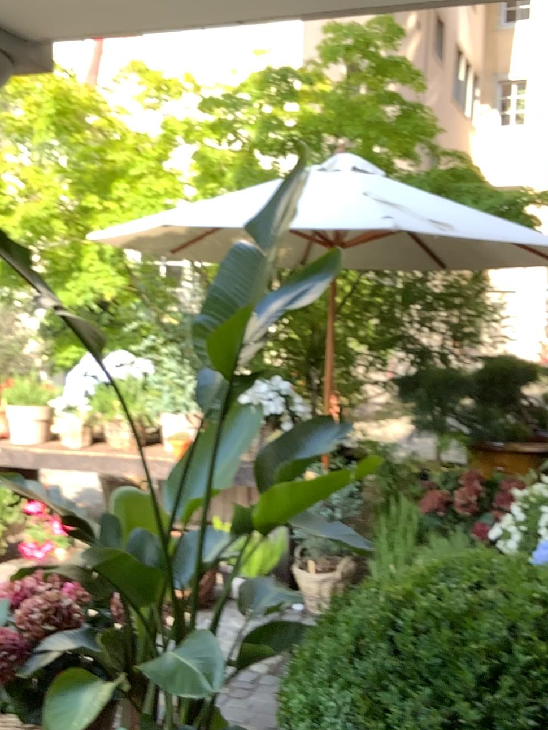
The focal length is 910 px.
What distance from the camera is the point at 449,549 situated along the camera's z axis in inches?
85.6

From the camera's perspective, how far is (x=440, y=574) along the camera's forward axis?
6.61ft

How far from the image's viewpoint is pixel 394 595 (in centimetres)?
192

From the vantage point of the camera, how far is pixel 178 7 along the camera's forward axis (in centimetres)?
185

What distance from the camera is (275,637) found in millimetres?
2237

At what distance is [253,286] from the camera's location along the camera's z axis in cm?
243

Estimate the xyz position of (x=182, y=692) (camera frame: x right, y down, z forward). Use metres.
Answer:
(-0.22, 0.79, 2.17)

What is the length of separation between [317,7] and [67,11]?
0.54 m

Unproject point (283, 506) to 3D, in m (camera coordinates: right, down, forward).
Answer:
(0.02, 0.33, 2.10)

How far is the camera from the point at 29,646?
2.57 metres

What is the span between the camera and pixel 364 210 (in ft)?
11.9

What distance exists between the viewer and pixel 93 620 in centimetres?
242

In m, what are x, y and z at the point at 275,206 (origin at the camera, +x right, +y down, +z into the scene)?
(0.00, -0.40, 2.31)
